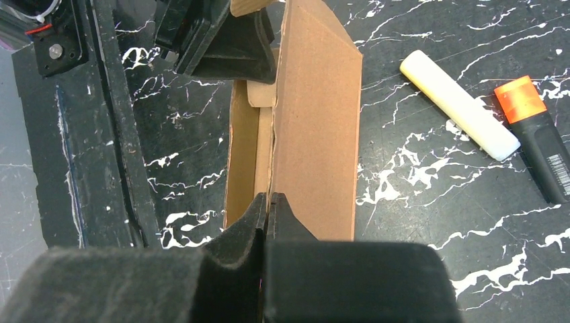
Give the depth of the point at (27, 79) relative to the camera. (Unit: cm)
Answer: 38.1
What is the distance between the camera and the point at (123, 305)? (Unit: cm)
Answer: 2.9
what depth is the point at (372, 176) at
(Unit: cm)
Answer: 27.2
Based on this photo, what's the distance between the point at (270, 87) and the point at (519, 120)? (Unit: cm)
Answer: 20.8
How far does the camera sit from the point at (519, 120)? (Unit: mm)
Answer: 237
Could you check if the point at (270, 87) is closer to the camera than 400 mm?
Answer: Yes
